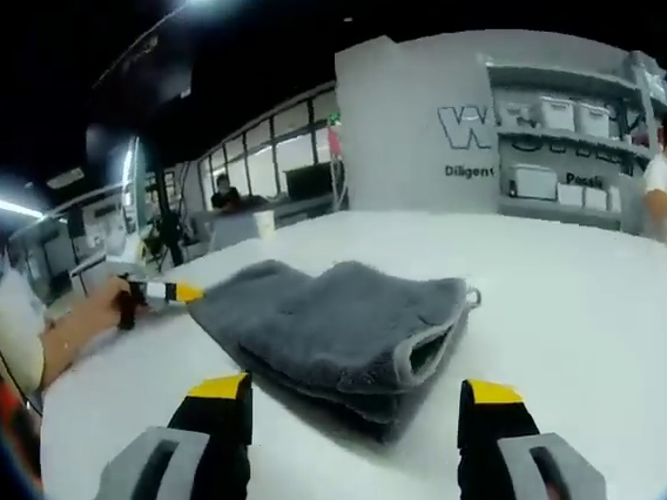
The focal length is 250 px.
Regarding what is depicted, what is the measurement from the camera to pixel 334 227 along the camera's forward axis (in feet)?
2.72

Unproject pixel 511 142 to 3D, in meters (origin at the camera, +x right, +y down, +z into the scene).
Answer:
(1.660, -1.068, 1.768)

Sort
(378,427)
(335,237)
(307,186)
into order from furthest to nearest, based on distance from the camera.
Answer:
(307,186) → (335,237) → (378,427)

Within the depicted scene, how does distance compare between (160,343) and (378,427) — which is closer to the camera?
(378,427)

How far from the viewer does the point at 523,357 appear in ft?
0.50

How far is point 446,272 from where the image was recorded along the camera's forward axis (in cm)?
35.1

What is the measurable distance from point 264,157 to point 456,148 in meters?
3.73

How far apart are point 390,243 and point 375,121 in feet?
8.27

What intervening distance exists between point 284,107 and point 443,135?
299.8 cm

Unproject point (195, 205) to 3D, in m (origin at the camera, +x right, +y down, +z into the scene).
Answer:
(-3.739, -1.242, 5.963)

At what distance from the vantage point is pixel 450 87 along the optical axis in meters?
1.96

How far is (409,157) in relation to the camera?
2.50 meters

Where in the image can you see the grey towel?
[341, 329]

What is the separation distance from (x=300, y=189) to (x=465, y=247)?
3.76m

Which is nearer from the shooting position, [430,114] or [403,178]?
[430,114]

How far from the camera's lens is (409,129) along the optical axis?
239.3 centimetres

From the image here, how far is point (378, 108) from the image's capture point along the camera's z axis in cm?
248.7

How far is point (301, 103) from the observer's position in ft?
12.34
